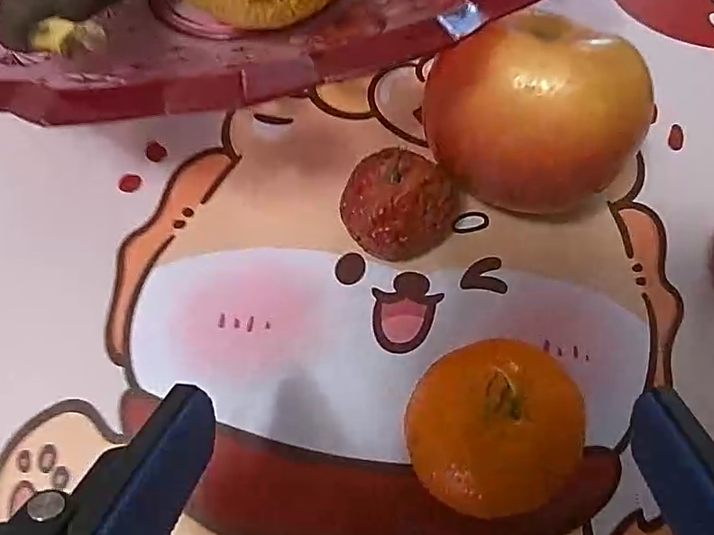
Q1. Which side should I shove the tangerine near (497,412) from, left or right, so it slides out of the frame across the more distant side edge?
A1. Right.

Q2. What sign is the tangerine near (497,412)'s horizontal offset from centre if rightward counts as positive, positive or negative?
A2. Positive.

